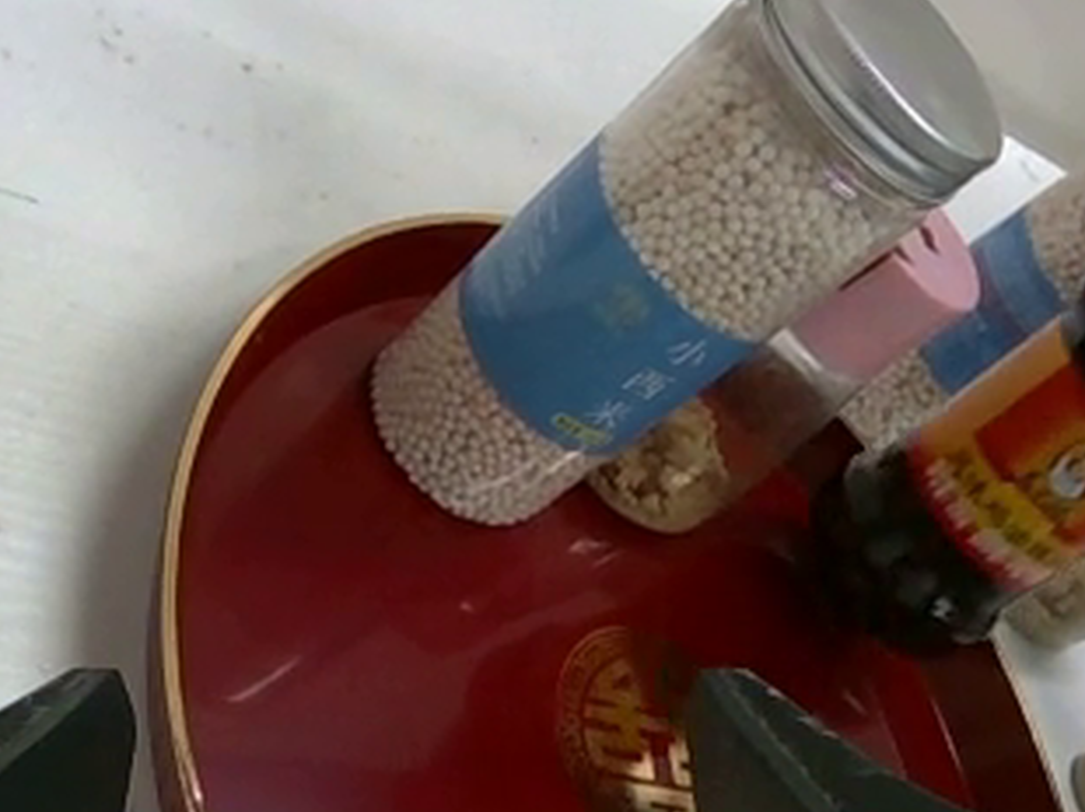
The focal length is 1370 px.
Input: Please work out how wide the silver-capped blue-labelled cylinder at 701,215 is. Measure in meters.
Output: Roughly 0.06 m.
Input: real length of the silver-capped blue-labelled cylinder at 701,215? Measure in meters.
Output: Roughly 0.16 m.
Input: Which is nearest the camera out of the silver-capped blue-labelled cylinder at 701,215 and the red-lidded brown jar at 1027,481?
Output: The silver-capped blue-labelled cylinder.
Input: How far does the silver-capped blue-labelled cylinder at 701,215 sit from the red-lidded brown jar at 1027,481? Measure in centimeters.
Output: Roughly 14 cm.
